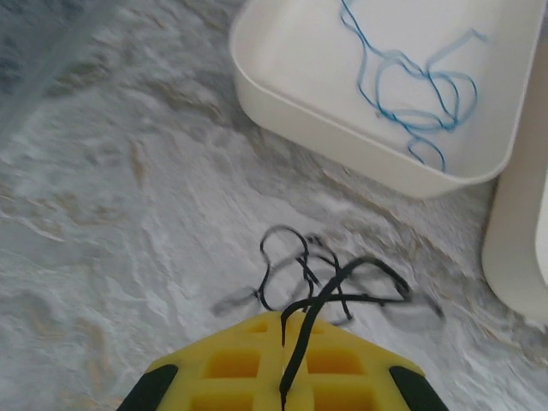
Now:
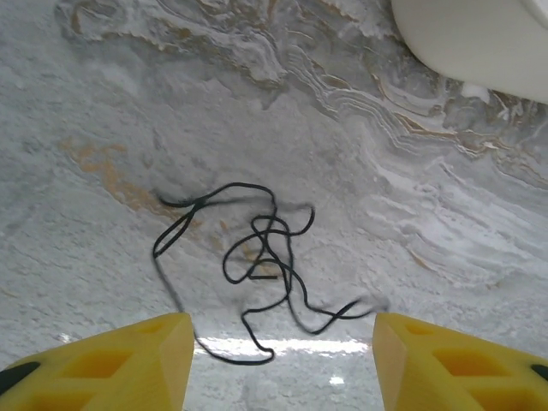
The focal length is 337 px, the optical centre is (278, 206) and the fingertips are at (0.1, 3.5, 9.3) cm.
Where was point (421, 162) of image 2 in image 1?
[494, 359]
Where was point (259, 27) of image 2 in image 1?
[408, 259]
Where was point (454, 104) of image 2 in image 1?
[519, 327]
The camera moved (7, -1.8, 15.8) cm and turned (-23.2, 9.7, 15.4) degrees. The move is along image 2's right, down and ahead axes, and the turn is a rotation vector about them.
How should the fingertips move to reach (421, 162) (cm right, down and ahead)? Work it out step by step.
In image 1: (494, 359)
Lens distortion: small
Corrected for the turn = (494, 359) rotated by (23.2, -9.7, -15.4) degrees = (422, 163)
Parallax in x = 422 − 421 = 1 px, too small to triangulate
Estimated depth ≈ 19.7 cm
Right of the camera = (x − centre x) × depth ÷ focal length = (421 − 278) × 19.7 ÷ 337 = 8.4 cm
Down from the camera = (y − centre y) × depth ÷ focal length = (162 − 206) × 19.7 ÷ 337 = -2.6 cm
Offset = (right, down, depth) − fingertips = (8.4, -2.6, 19.7) − (0.1, 3.5, 9.3) = (8.3, -6.1, 10.4) cm
Between the fingers? no
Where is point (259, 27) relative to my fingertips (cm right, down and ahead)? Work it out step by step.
In image 1: (408, 259)
Lens distortion: small
Corrected for the turn = (408, 259) rotated by (23.2, -9.7, -15.4) degrees = (340, 93)
Parallax in x = 340 − 259 = 81 px
Pixels from centre = 340 − 278 = 62 px
Depth = (focal length × move right − pixels from centre × move ahead) ÷ parallax = (337 × 7 − 62 × 15.8) ÷ 81 = (2359 − 979.6) ÷ 81 = 1379.4 ÷ 81 = 17.0 cm
Right of the camera = (x − centre x) × depth ÷ focal length = (259 − 278) × 17.0 ÷ 337 = -1.0 cm
Down from the camera = (y − centre y) × depth ÷ focal length = (27 − 206) × 17.0 ÷ 337 = -9.0 cm
Offset = (right, down, depth) − fingertips = (-1.0, -9.0, 17.0) − (0.1, 3.5, 9.3) = (-1.1, -12.5, 7.7) cm
Between the fingers? no
